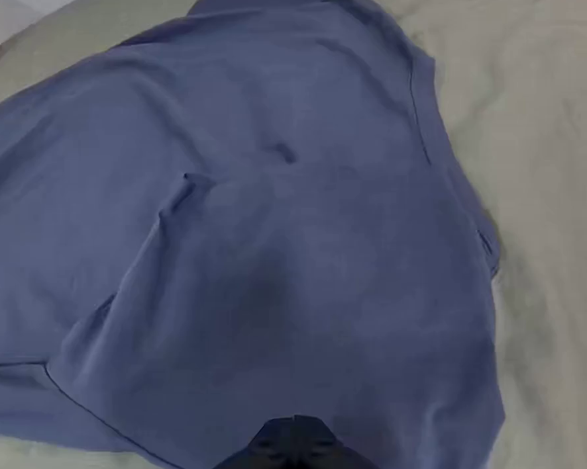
what is distance of pixel (137, 7) to the camera
a. 112.0 cm b. 448.0 cm c. 56.0 cm d. 224.0 cm
c.
Could you work out the distance between pixel (426, 209) and pixel (137, 7)?
a. 108.3 cm b. 63.8 cm
b.
Out of pixel (426, 209) and pixel (170, 6), which is closer in?
a. pixel (426, 209) b. pixel (170, 6)
a.
I want to know how far pixel (1, 441) is from the camera.
a. 29.2 cm b. 17.0 cm c. 86.6 cm d. 50.3 cm
b.
Pixel (224, 410) is how far from the camera?
a. 15.7 cm b. 33.4 cm
a.
